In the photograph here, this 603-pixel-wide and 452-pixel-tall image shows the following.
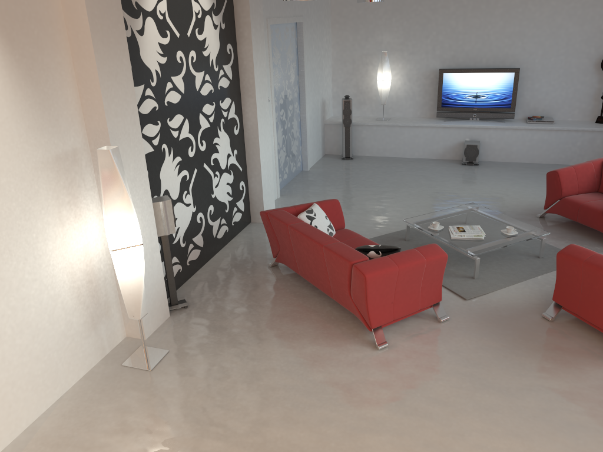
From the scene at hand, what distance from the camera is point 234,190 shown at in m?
6.49

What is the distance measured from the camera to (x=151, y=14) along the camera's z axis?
4.60m

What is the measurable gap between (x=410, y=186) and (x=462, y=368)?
453cm

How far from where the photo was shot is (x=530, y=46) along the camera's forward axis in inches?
356

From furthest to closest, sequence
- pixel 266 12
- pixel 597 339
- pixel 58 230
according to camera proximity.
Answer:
pixel 266 12 → pixel 597 339 → pixel 58 230

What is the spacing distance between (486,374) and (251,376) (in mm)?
1797

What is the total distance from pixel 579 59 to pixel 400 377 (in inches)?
295

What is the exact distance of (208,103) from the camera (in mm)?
5687

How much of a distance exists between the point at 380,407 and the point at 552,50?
25.5ft

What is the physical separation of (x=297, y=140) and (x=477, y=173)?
121 inches

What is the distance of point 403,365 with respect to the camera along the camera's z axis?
4109mm

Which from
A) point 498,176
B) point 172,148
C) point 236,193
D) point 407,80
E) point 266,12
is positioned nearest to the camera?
point 172,148

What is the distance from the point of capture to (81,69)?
3757 mm

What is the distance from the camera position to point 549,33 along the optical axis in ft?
29.2

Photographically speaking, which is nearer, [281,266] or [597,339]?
[597,339]

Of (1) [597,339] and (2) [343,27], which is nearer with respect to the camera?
(1) [597,339]

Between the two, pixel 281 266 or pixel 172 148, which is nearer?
pixel 172 148

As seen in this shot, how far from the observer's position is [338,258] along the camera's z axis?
4336 millimetres

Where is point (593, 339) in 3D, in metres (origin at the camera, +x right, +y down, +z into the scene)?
(2.42, 0.94, 4.33)

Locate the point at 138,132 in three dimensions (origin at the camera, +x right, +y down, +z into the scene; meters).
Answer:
(-1.32, -0.76, 4.23)

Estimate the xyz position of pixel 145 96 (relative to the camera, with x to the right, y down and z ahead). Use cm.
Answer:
(-138, -114, 461)

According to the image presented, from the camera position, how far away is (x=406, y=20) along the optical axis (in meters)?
9.52

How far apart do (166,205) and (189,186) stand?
85 cm
